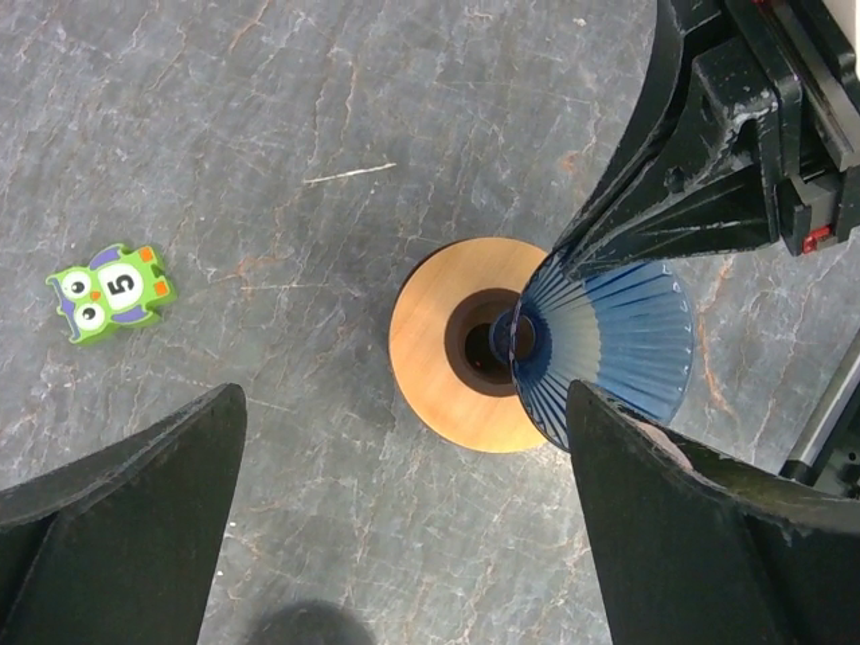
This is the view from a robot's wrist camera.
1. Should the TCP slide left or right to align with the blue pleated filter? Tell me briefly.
Going by the photo, right.
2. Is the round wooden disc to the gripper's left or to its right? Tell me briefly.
Should be right.
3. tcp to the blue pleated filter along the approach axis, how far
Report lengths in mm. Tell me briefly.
94 millimeters ahead.
